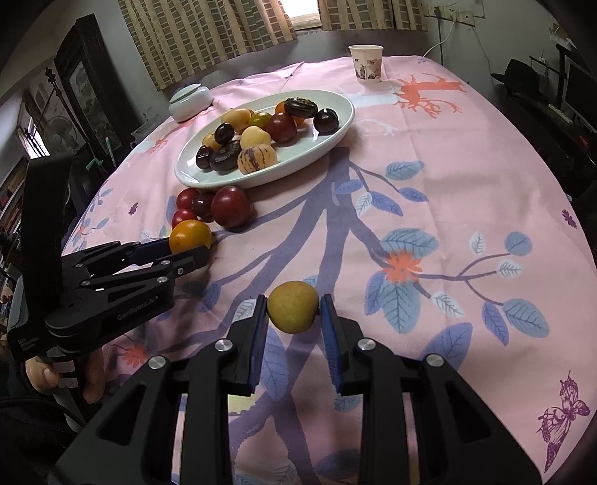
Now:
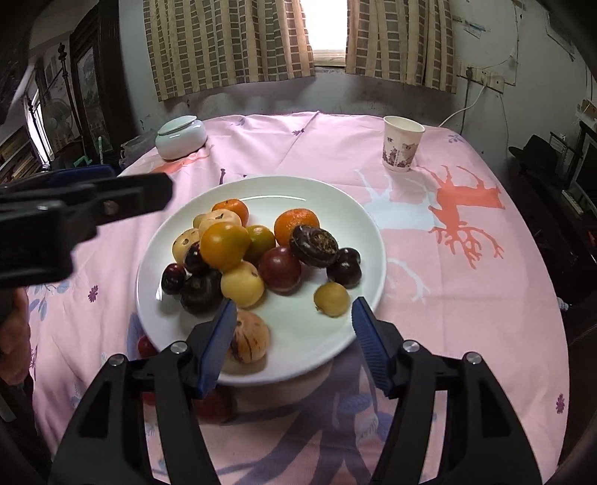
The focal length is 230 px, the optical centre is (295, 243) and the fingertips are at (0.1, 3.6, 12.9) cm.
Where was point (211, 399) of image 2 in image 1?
[235, 192]
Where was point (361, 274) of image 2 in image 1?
[338, 122]
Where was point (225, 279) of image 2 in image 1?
[243, 135]
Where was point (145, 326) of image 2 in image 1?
[186, 183]
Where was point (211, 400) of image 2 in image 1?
[235, 192]
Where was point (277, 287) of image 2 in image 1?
[281, 138]
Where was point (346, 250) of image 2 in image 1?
[324, 110]
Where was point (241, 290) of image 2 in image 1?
[255, 137]
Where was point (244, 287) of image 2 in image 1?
[256, 135]
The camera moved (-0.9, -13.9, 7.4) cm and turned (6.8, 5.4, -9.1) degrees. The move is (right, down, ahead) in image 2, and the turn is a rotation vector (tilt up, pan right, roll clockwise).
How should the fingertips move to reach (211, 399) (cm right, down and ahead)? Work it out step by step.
In image 1: (235, 192)
Lens distortion: too large to triangulate
Estimated depth ≈ 12.3 cm
Right of the camera ≈ -5.7 cm
Down from the camera ≈ 10.6 cm
Offset = (right, down, depth) − fingertips = (-5.7, 10.6, 12.3) − (0.1, 3.6, 12.9) = (-5.8, 7.0, -0.6) cm
Between the fingers? no
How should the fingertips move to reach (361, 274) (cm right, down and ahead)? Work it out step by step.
In image 1: (338, 122)
Lens distortion: too large to triangulate
Estimated depth ≈ 20.4 cm
Right of the camera ≈ 6.1 cm
Down from the camera ≈ 2.8 cm
Offset = (right, down, depth) − fingertips = (6.1, 2.8, 20.4) − (0.1, 3.6, 12.9) = (6.0, -0.8, 7.5) cm
Between the fingers? no
